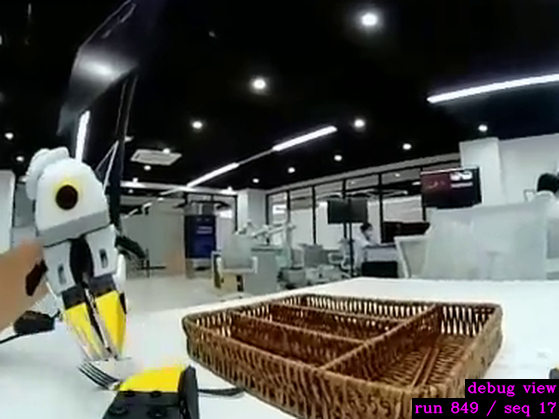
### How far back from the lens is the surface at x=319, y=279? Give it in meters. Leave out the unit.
5.26

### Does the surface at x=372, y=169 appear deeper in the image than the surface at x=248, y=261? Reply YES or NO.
YES

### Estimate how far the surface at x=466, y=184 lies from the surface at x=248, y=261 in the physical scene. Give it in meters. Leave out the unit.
3.23

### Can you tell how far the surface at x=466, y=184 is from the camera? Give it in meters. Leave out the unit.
2.73

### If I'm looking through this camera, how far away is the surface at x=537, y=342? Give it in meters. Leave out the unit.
0.29

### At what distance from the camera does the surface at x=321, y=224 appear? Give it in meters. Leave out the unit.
5.57

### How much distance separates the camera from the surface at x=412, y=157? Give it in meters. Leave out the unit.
5.04

